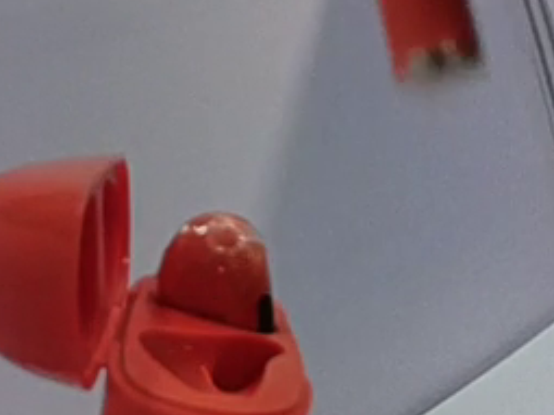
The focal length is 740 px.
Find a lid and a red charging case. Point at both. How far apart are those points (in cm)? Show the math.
Lid: at (40, 250), depth ~ 8.0 cm
Red charging case: at (205, 413), depth ~ 6.7 cm
Gap in the image plane ~ 2.3 cm
Depth gap = 8.0 - 6.7 = 1.3 cm
Total distance = sqrt(gap in the image plane**2 + depth gap**2) = sqrt(2.3**2 + 1.3**2) = 2.6 cm
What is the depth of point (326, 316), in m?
0.71
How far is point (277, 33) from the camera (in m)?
0.73
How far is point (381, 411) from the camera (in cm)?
72.3
